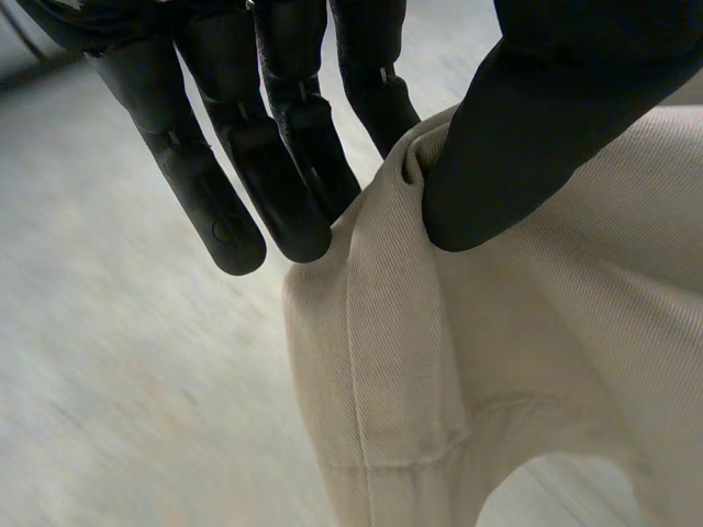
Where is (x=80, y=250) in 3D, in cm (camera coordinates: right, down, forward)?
(-45.3, -2.7, 71.3)

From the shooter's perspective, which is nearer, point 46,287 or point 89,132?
point 46,287

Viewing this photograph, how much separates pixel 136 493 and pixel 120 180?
0.558 metres

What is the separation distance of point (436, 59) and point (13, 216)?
2.843ft

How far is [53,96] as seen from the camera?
1003mm

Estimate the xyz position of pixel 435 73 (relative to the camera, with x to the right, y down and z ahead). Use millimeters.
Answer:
(166, -390, 861)

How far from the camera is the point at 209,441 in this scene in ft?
1.696

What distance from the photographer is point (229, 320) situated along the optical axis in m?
0.612

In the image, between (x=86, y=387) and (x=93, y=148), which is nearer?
(x=86, y=387)

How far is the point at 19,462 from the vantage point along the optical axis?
20.73 inches

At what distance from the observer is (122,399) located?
0.561 metres

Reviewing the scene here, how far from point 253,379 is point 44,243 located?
18.70 inches

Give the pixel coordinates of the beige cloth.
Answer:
(494,363)

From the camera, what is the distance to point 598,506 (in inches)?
17.23

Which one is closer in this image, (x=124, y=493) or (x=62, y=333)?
(x=124, y=493)

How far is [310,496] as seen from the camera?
0.471 metres

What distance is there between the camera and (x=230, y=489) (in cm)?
48.4

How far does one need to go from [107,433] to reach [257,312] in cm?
23.8
